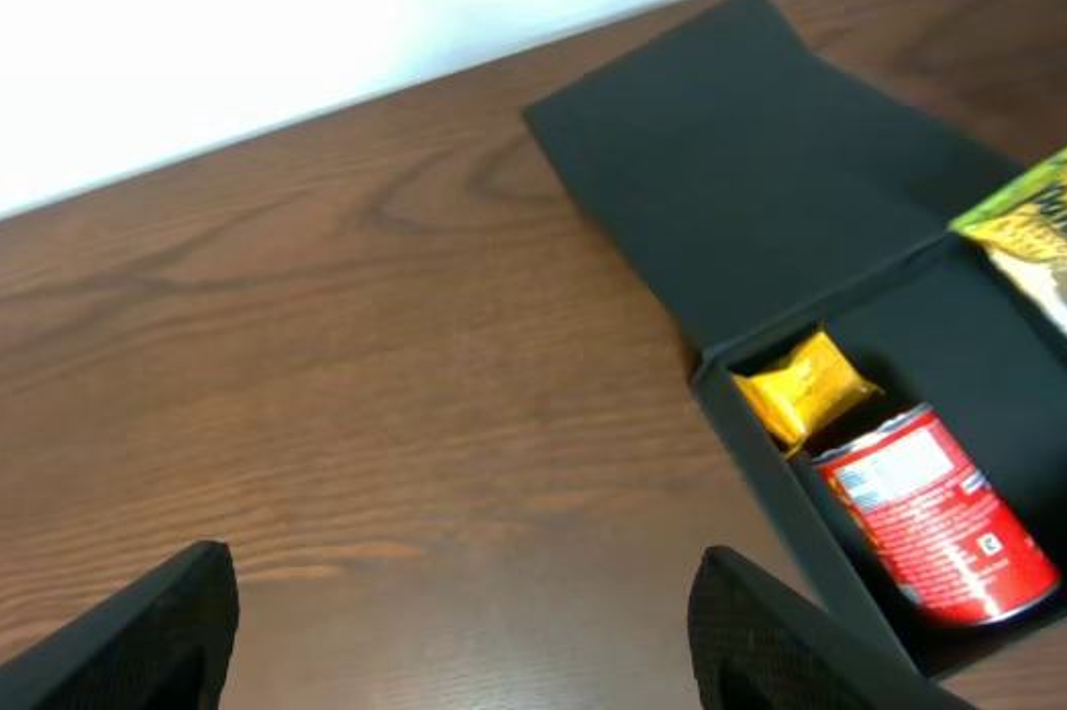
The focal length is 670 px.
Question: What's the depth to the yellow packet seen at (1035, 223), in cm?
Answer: 31.2

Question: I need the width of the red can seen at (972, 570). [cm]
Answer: 6.4

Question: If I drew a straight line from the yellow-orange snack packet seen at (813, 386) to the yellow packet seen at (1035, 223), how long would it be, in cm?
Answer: 13.2

